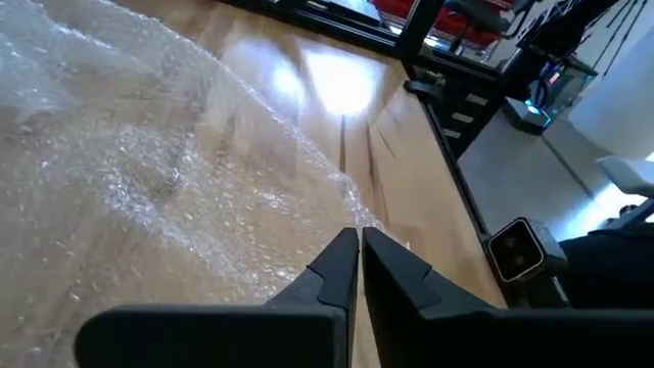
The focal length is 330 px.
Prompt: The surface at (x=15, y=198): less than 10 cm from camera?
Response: no

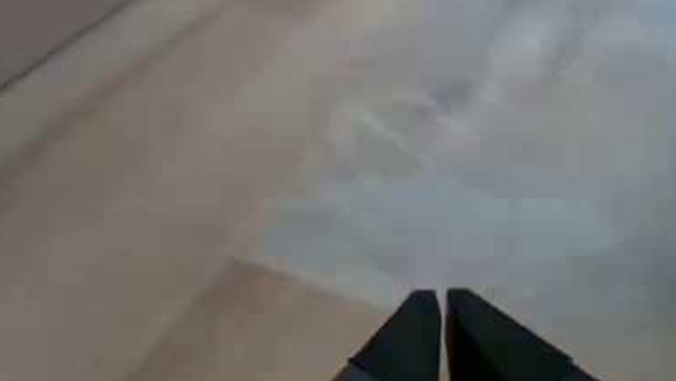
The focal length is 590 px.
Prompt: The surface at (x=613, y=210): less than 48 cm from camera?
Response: yes

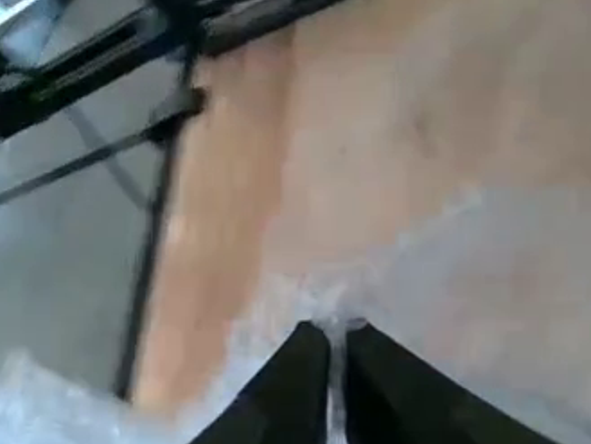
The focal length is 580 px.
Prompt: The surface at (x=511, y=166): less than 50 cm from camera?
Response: yes

